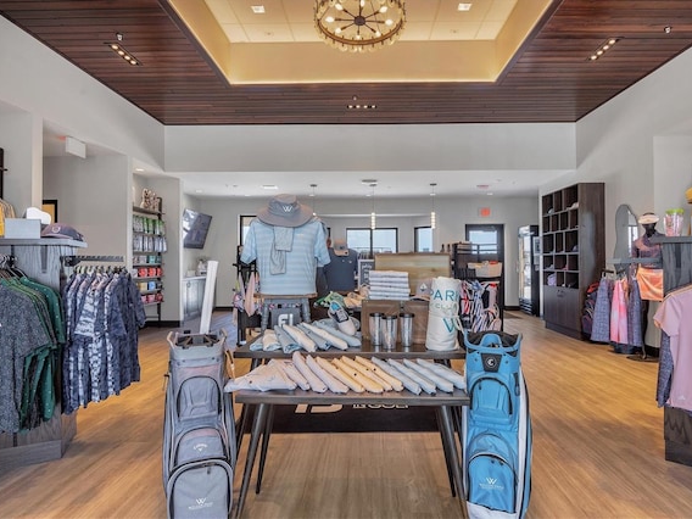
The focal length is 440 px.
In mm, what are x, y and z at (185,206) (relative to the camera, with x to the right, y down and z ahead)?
(-3835, -1272, 10779)

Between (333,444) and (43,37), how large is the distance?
5.03m

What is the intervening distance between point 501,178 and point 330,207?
16.0ft

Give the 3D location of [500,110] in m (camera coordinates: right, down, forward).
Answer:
(2.43, -2.35, 6.90)

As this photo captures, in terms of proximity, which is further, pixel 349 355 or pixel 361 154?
pixel 361 154

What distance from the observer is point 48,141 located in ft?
19.4

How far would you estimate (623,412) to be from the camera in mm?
3652

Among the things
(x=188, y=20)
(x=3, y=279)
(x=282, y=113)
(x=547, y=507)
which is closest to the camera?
(x=547, y=507)

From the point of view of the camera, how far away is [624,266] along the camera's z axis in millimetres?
6042

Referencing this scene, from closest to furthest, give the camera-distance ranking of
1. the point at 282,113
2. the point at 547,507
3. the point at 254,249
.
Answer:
the point at 547,507 → the point at 254,249 → the point at 282,113

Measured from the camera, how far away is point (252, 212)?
38.9 feet

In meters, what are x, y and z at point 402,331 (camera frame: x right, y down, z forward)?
(0.31, 0.39, 2.40)

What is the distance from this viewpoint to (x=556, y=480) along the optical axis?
8.35ft

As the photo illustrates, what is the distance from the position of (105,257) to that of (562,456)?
3.53 metres

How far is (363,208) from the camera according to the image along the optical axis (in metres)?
11.9

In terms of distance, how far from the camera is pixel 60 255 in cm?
307

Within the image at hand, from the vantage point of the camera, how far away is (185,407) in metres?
2.08

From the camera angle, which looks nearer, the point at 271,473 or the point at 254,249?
the point at 271,473

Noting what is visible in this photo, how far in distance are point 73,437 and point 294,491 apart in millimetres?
1886

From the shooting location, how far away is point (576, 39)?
15.2 ft

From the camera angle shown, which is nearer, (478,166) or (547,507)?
(547,507)

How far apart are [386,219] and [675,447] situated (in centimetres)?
1030

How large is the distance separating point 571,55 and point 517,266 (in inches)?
281
